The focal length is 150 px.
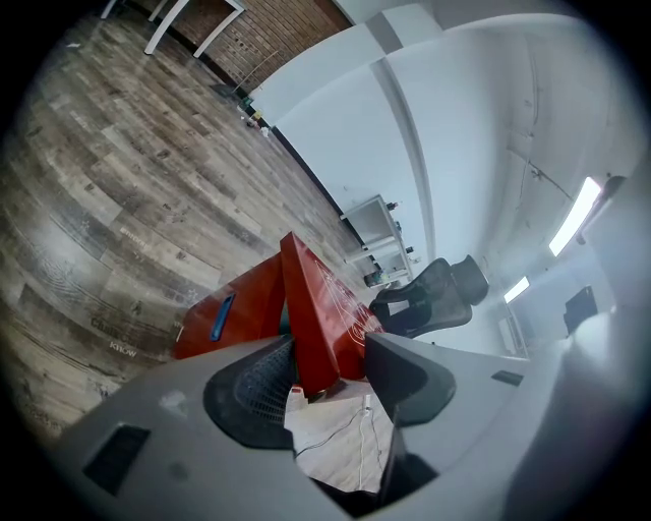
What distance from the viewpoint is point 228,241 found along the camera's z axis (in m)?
0.660

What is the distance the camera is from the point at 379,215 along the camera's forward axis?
2527 millimetres

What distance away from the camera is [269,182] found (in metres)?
1.112

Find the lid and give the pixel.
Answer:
(320, 315)

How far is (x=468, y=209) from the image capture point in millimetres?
2194

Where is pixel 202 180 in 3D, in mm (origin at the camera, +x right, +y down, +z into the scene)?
(-642, -405, 600)

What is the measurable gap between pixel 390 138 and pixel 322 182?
105.7cm

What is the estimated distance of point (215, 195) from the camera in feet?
2.140

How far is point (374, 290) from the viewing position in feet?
9.314

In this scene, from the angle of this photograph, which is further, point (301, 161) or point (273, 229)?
point (301, 161)

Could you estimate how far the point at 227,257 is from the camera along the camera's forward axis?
2.071 feet

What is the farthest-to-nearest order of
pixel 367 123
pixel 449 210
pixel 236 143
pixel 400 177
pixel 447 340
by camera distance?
pixel 447 340 > pixel 449 210 > pixel 400 177 > pixel 367 123 > pixel 236 143

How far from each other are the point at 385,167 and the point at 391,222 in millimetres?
795

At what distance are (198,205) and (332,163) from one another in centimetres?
173.3

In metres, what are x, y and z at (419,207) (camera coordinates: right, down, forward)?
(1.558, -0.914, 2.355)

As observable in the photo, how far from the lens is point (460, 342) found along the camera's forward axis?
10.866ft

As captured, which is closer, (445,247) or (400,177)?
(400,177)

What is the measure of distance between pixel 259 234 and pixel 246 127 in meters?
1.122
